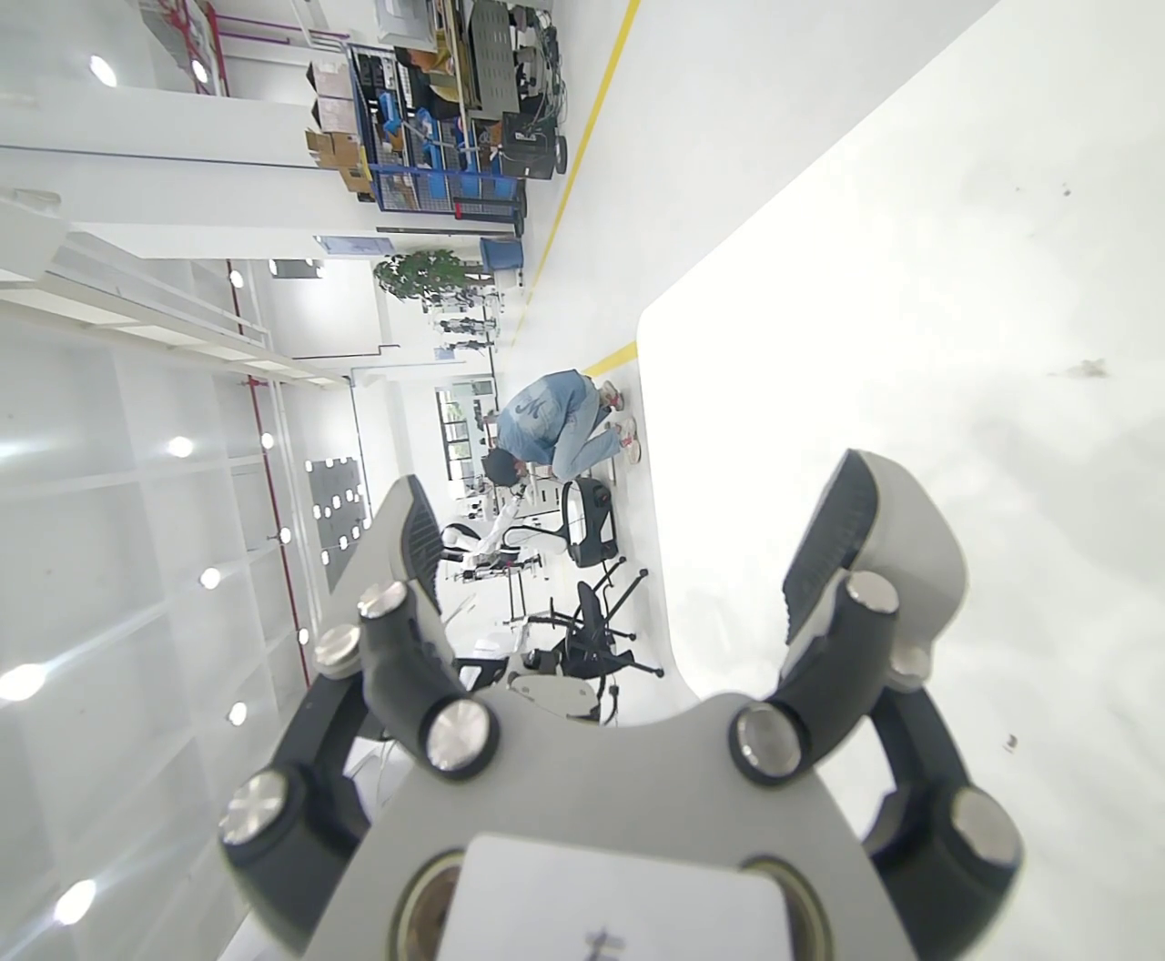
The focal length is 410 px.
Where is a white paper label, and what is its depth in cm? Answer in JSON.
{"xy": [528, 899], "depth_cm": 4.2}
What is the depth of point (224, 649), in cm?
462.8
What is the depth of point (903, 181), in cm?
24.1
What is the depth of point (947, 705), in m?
0.26
